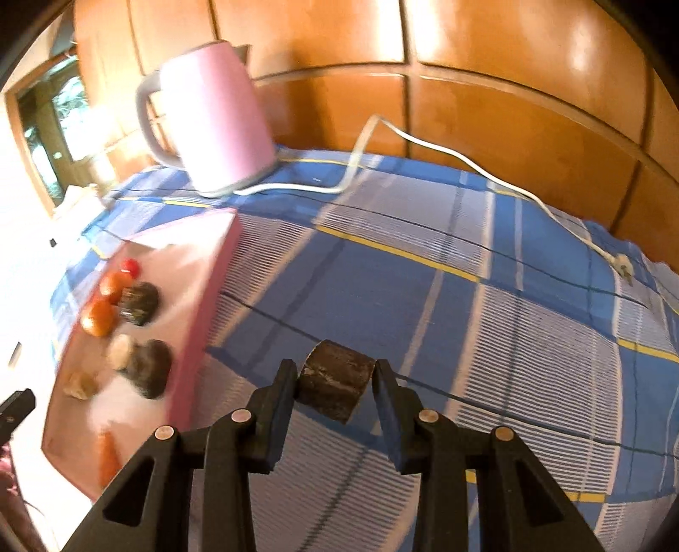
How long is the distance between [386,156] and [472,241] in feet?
0.702

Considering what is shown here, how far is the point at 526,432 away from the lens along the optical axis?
0.122 m

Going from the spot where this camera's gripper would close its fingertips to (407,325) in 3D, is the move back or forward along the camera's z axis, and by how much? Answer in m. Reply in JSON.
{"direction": "forward", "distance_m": 0.059}

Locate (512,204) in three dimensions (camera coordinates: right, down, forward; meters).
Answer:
(0.219, -0.113, 0.250)

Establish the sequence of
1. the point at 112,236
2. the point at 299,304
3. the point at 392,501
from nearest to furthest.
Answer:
the point at 392,501 < the point at 299,304 < the point at 112,236

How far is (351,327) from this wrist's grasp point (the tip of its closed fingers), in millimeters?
64

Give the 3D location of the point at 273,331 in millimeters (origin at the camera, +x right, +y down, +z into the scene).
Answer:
(-45, 27, 193)

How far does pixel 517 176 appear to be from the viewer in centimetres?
29.4

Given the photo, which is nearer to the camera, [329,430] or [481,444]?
[481,444]

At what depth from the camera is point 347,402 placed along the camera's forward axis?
103mm

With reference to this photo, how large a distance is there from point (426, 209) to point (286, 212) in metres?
0.161

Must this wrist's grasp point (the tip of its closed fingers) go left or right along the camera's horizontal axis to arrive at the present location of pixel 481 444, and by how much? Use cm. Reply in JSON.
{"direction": "right", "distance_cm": 4.7}

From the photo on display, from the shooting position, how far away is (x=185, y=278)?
0.782ft

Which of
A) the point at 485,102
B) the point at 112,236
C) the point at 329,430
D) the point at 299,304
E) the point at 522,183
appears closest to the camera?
the point at 329,430

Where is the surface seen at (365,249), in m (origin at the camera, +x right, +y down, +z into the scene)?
(0.030, -0.044, 0.241)

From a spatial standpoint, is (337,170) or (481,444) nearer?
(481,444)

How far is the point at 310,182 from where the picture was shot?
0.334 m

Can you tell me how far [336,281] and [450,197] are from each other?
0.628ft

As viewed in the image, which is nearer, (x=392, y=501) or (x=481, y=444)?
(x=481, y=444)

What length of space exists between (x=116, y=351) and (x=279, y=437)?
0.595ft

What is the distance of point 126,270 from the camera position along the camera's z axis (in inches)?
9.51

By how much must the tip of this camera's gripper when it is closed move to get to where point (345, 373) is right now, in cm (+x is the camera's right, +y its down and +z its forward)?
(0.4, -0.4, -2.2)

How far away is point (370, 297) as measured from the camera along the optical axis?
206 millimetres

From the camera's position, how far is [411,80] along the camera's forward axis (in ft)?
0.907

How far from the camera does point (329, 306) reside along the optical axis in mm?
204

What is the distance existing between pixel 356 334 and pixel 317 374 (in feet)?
0.272

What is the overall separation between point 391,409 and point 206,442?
0.066 metres
